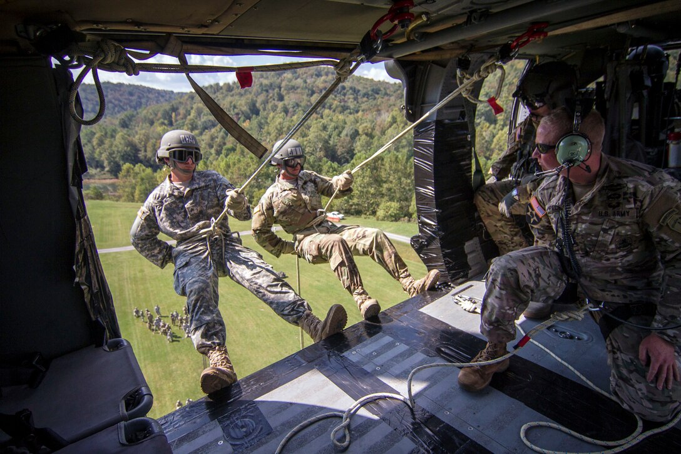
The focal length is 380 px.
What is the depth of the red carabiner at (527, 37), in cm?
241.0
